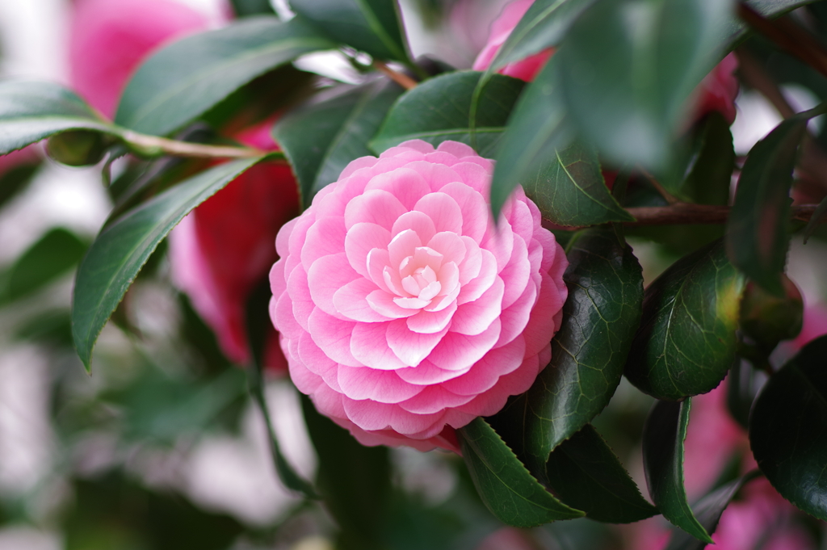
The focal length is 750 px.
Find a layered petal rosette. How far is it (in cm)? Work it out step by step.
Location: (414, 296)
Edges: (357, 438), (474, 152)
Apparent size = sqrt((474 - 357)^2 + (438 - 152)^2) = 309 px
Physical size: about 8.4 cm
Distance from the camera = focal length * physical size / apparent size = 750 * 8.4 / 309 = 20.4 cm
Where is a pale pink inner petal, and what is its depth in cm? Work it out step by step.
Location: (375, 384)
Edges: (338, 379), (420, 391)
Apparent size = sqrt((420 - 338)^2 + (391 - 379)^2) = 83 px
Physical size: about 2.2 cm
Distance from the camera = focal length * physical size / apparent size = 750 * 2.2 / 83 = 19.9 cm
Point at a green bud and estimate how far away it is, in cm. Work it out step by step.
Location: (771, 314)
Edges: (745, 333), (800, 295)
Apparent size = sqrt((800 - 745)^2 + (333 - 295)^2) = 67 px
Physical size: about 2.1 cm
Distance from the camera = focal length * physical size / apparent size = 750 * 2.1 / 67 = 23.5 cm
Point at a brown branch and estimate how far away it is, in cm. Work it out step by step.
Location: (695, 215)
Edges: (547, 220), (824, 220)
Apparent size = 824 - 547 = 277 px
Physical size: about 8.2 cm
Distance from the camera = focal length * physical size / apparent size = 750 * 8.2 / 277 = 22.2 cm
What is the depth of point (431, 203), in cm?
20.4
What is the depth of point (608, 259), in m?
0.207
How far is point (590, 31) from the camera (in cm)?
14.8
